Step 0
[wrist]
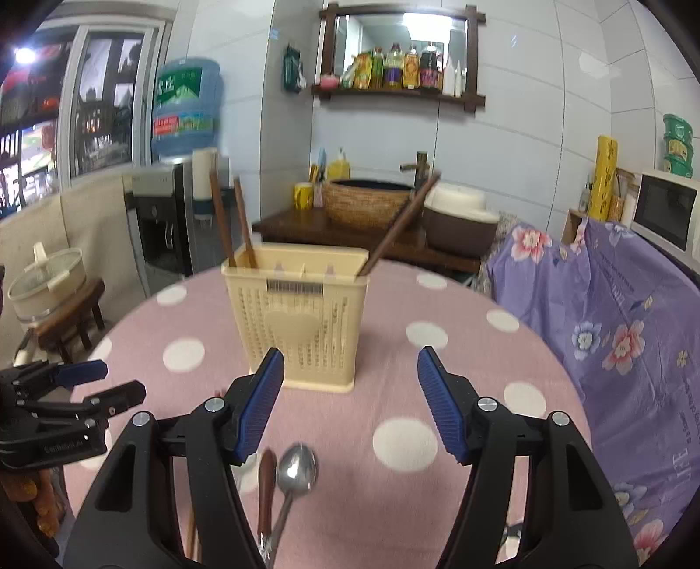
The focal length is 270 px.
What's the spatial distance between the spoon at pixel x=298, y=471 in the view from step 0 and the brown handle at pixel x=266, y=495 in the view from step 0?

4.0 centimeters

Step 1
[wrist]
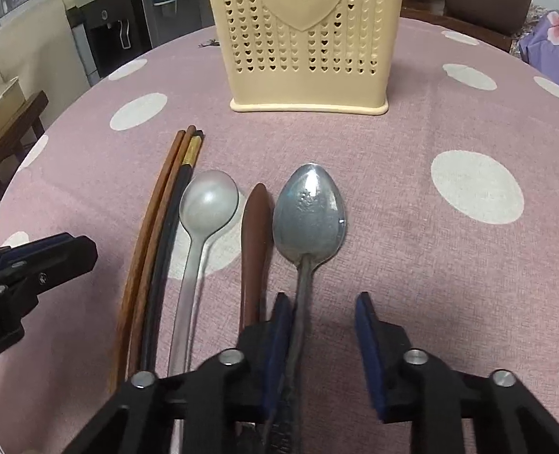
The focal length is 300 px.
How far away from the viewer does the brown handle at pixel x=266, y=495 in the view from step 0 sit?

17.8 centimeters

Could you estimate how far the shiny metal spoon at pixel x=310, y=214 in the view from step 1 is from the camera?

14.2 centimeters

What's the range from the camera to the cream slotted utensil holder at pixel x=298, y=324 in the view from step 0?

26.3 centimeters

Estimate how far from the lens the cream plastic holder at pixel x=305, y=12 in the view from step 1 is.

16.1 centimeters

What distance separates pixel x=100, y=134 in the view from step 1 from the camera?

26.2 centimeters

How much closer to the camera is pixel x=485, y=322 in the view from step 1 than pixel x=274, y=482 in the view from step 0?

8.6 centimeters

